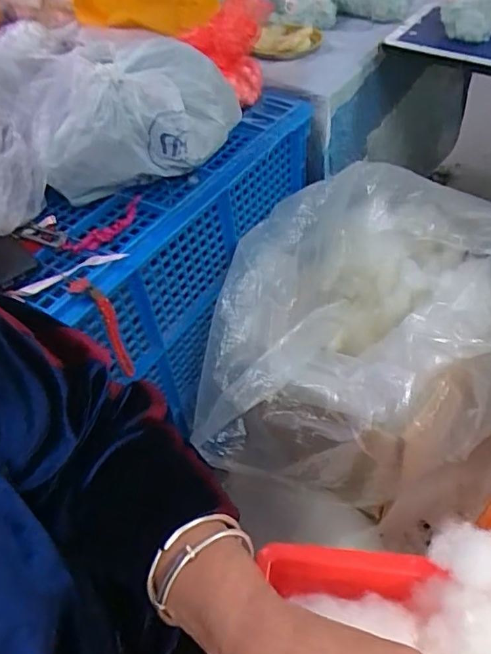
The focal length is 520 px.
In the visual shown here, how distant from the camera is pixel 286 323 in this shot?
693mm

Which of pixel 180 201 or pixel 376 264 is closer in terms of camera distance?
pixel 180 201

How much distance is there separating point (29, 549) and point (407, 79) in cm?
90.4

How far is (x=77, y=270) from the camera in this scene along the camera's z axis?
567mm

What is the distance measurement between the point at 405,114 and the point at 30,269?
0.971 m

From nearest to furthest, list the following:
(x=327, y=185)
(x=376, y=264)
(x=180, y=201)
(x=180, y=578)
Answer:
1. (x=180, y=578)
2. (x=180, y=201)
3. (x=327, y=185)
4. (x=376, y=264)

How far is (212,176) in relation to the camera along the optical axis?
2.154 ft

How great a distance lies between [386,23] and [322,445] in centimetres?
75.7

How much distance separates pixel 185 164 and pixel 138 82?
0.097m

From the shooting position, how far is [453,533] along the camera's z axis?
32.0 centimetres

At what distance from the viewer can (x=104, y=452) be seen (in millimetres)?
367

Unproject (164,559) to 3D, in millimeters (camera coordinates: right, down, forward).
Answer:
(-45, 131, 299)

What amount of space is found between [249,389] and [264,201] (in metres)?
0.283

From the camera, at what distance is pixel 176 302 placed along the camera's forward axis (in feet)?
2.197

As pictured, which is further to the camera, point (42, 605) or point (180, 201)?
point (180, 201)

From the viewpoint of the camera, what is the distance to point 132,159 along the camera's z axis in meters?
0.573

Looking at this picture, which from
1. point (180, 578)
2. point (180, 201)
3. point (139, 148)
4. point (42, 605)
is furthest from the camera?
point (180, 201)

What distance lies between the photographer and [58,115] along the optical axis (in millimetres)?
578

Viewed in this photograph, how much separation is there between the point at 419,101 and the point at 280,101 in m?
0.605

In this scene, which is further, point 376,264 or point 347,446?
point 376,264

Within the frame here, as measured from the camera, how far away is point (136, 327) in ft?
2.025

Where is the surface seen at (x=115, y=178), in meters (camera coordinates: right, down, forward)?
(-0.142, -0.163, 0.583)

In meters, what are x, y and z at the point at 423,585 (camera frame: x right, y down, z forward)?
(0.118, 0.171, 0.343)
